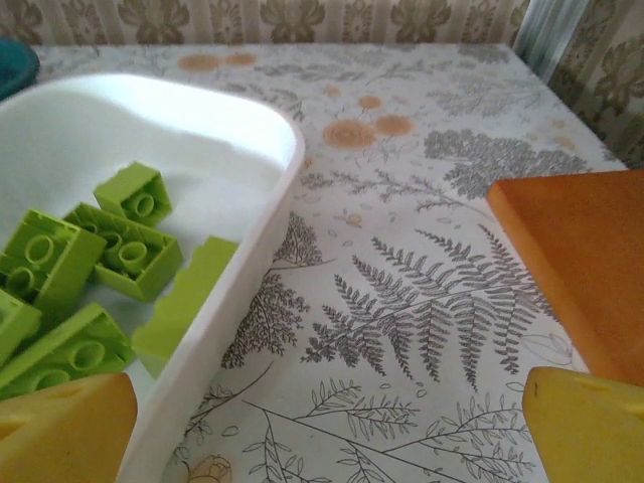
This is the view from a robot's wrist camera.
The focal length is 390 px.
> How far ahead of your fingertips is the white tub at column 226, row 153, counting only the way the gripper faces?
The white tub at column 226, row 153 is 17.5 centimeters ahead.
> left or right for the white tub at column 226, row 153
Left.
